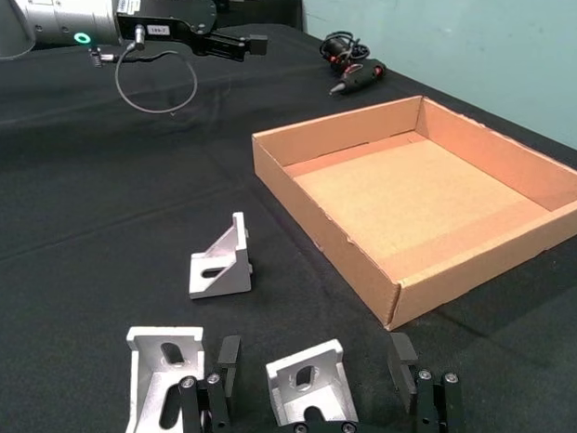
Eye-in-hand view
Pick the nearer of the spot at <463, 44> and the silver slotted metal bracket at <307, 386>. The silver slotted metal bracket at <307, 386>.
Which one is farther, camera-wise: the spot at <179, 273> or the spot at <80, 152>? The spot at <80, 152>.
I wonder if the spot at <22, 98> is further away from the camera than the spot at <187, 245>. Return a boolean. True
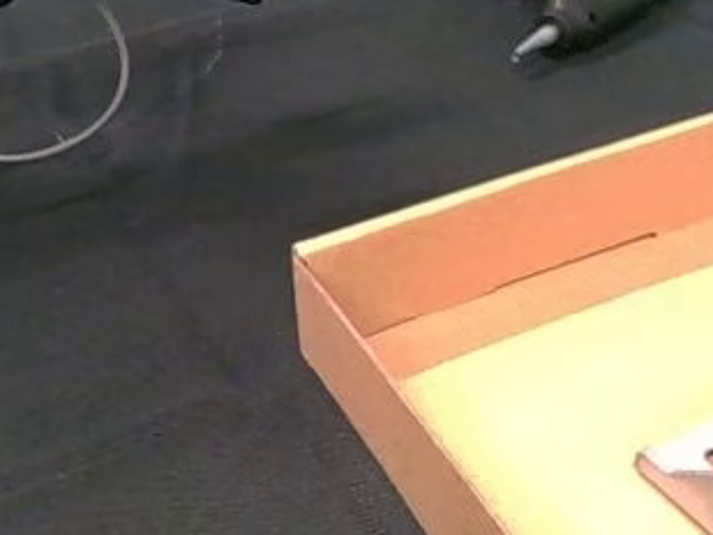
Pick the nearer of the spot at <324, 38> and the spot at <603, 243>. The spot at <603, 243>.
Which one is farther, camera-wise: the spot at <199, 231> or the spot at <554, 370>? The spot at <199, 231>.
I wonder if the spot at <548, 266> is further away from the camera than the spot at <608, 501>. Return a boolean. True
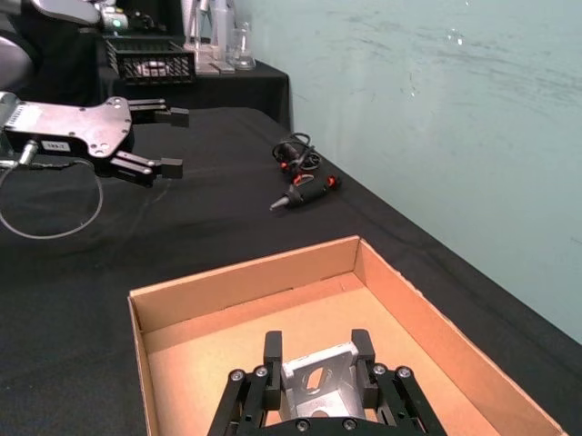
Pick the nearer of the spot at <340, 222> and the box floor at <227, 354>. The box floor at <227, 354>.
Which one is farther, camera-wise: the spot at <174, 291> or the spot at <524, 136>? The spot at <524, 136>.
I wonder if the spot at <35, 289> is further away from the camera than the spot at <536, 252>. Return a boolean. False
